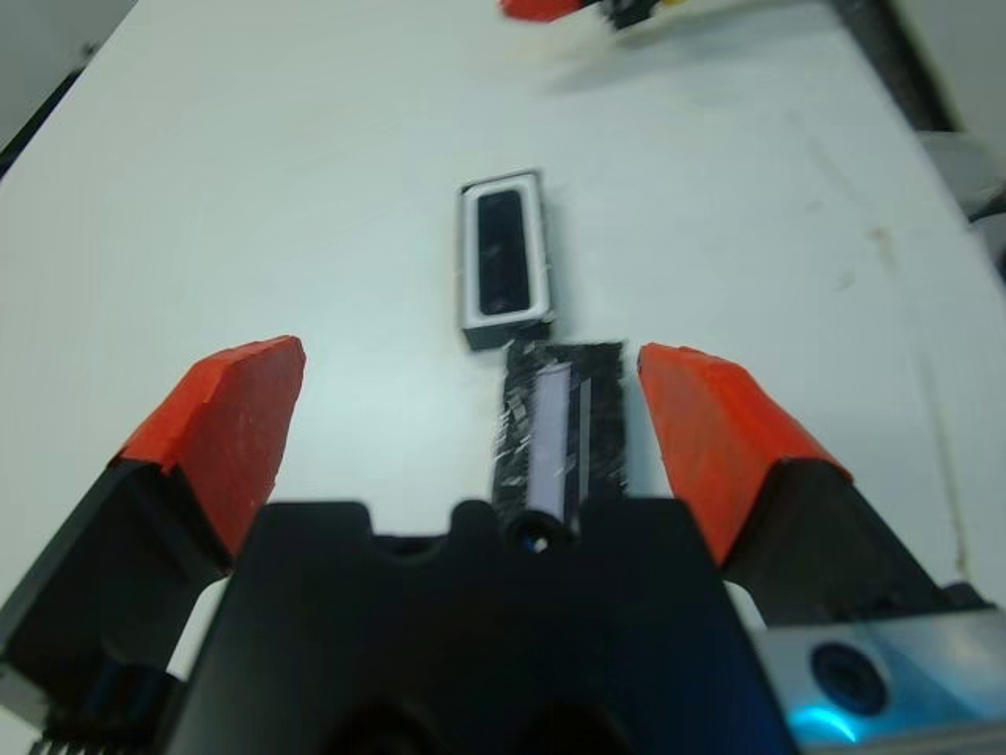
The box measures five centimetres across.
When the box and the lid are compared by distance to the camera, the closer is the lid.
